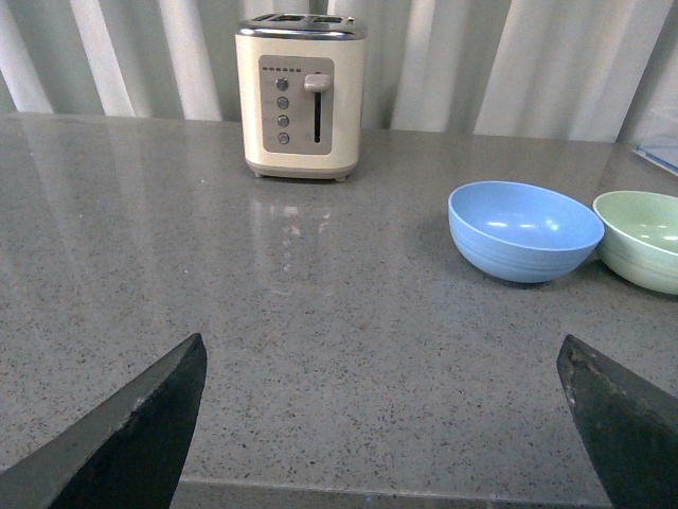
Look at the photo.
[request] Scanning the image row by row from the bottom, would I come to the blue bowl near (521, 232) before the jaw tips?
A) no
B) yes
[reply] A) no
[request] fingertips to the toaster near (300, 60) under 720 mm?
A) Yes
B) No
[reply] A) Yes
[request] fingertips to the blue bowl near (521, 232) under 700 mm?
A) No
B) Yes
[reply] B) Yes
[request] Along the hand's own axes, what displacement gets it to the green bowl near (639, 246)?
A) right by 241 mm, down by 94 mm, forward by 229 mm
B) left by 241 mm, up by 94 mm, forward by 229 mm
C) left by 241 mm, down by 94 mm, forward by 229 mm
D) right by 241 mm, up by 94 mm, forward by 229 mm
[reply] A) right by 241 mm, down by 94 mm, forward by 229 mm
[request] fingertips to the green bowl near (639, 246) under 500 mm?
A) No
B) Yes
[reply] B) Yes
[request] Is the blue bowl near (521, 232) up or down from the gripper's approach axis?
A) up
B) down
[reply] B) down
